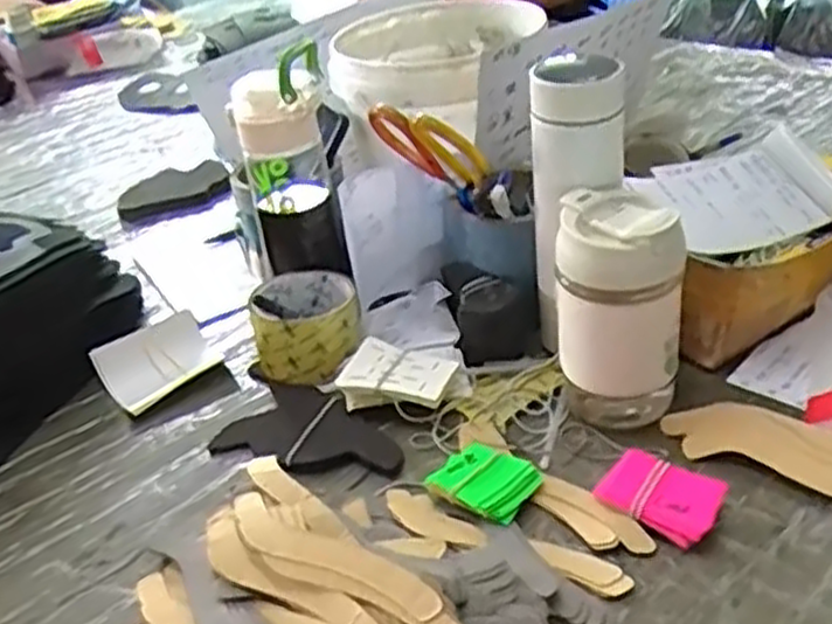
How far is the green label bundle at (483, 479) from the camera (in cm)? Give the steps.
Opposite edges: (424, 485), (542, 474)
Physical size ≈ 7.8 cm
Apparent size = √((542 - 424)² + (485 - 474)²) = 119 px
Focal length ≈ 870 px
Depth = focal length × physical size / apparent size = 870 × 7.8 / 119 = 57.0 cm
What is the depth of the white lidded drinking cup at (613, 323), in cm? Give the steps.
Opposite edges: (622, 187), (622, 429)
Physical size ≈ 16.7 cm
Apparent size = 429 - 187 = 242 px
Depth = focal length × physical size / apparent size = 870 × 16.7 / 242 = 60.0 cm
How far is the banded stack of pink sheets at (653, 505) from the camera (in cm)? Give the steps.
Opposite edges: (611, 467), (714, 526)
Physical size ≈ 7.4 cm
Apparent size = √((714 - 611)² + (526 - 467)²) = 119 px
Depth = focal length × physical size / apparent size = 870 × 7.4 / 119 = 54.1 cm
